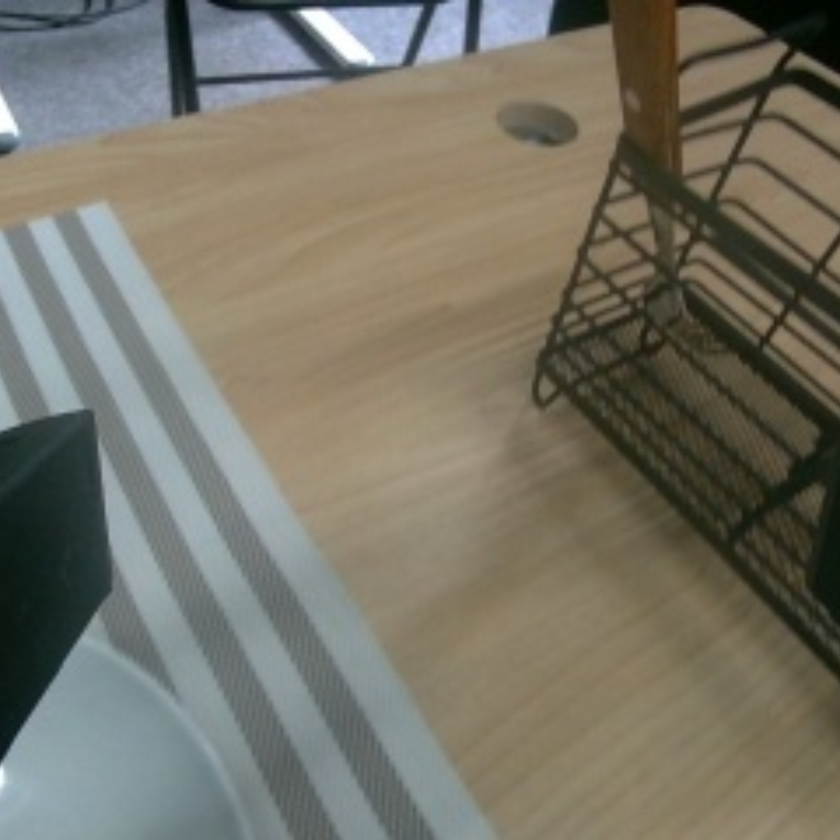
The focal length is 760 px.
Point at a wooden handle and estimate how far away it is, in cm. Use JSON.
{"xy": [649, 127], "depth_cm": 19.9}
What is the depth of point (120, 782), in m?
0.203
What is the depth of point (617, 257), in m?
0.377
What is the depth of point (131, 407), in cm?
28.9
